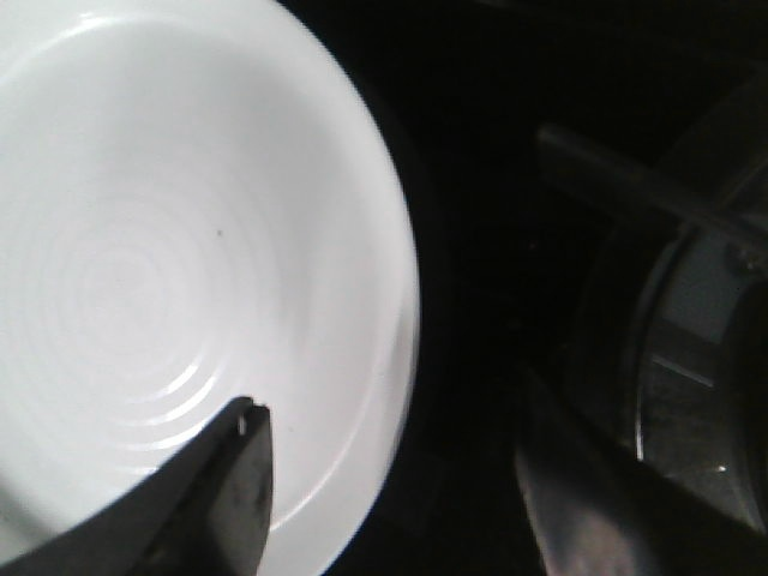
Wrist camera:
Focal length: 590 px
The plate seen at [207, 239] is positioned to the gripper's left.
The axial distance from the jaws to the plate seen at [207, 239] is 5.9 centimetres.
